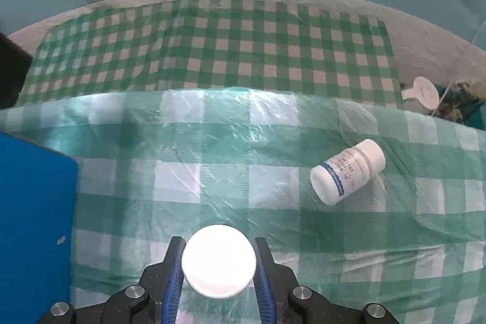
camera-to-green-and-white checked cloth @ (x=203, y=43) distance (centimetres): 55.9
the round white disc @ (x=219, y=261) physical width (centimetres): 3.0
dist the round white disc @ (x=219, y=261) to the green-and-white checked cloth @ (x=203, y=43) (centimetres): 59.7
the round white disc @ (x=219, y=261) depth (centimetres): 9.5
